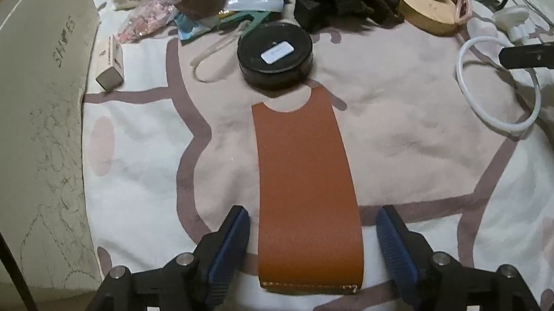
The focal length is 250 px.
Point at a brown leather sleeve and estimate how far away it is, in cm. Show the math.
Location: (307, 190)
Edges: (259, 192), (354, 189)
Span in pixels = sqrt((354 - 259)**2 + (192 - 189)**2) = 95 px
Real span ~ 4.4 cm
Depth = focal length * real span / span in pixels = 250 * 4.4 / 95 = 11.6 cm
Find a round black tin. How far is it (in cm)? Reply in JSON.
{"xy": [275, 58], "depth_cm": 13.9}
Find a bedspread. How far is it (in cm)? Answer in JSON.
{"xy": [414, 154], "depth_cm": 13.2}
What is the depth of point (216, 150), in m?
0.13
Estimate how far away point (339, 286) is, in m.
0.10
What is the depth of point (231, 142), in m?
0.13
